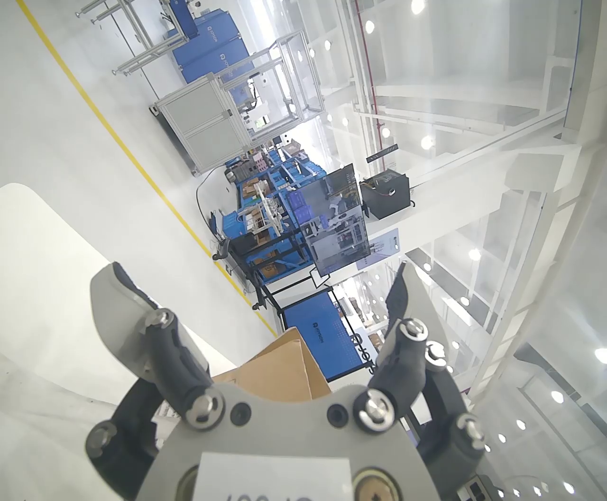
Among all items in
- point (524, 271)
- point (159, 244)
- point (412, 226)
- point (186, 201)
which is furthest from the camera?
point (524, 271)

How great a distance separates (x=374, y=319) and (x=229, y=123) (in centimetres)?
784.1

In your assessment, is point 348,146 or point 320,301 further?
point 348,146

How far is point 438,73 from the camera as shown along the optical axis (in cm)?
739.5

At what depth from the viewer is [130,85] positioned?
7.734ft

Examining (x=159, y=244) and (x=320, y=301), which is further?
(x=320, y=301)

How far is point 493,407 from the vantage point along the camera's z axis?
29.567ft

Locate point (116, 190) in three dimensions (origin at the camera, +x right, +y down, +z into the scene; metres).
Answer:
(-1.173, -0.435, 1.491)

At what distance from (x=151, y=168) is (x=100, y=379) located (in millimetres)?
2273

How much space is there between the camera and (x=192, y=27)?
2.091 m

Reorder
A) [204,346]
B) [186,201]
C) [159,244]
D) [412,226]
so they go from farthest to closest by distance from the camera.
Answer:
[412,226] > [186,201] > [159,244] > [204,346]

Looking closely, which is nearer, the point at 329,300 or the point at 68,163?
the point at 68,163

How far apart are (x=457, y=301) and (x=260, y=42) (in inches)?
473.17

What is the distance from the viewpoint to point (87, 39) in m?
1.799

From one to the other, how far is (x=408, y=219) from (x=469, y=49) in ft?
22.387

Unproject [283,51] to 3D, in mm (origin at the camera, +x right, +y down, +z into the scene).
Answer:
(-83, -2512, 2702)

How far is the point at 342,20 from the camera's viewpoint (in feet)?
29.657

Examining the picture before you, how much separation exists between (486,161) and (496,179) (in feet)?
1.316

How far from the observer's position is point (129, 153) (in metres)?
1.827

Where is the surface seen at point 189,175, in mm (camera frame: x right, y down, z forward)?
(-1355, -1067, 3040)

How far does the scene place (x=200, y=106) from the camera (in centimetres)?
272.6

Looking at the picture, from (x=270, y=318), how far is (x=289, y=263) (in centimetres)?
96.1

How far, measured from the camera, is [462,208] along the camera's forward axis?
4012 mm
